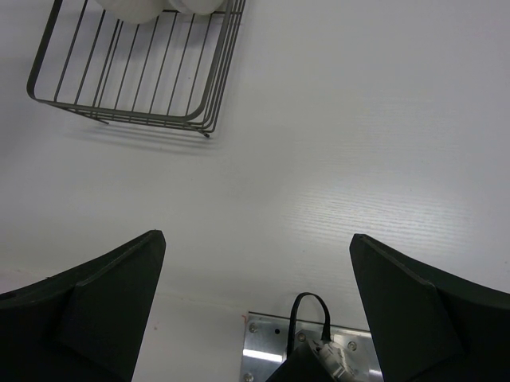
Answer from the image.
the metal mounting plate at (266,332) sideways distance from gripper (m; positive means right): 0.010
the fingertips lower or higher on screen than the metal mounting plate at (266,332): higher
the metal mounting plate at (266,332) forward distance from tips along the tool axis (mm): 43
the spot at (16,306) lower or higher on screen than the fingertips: lower
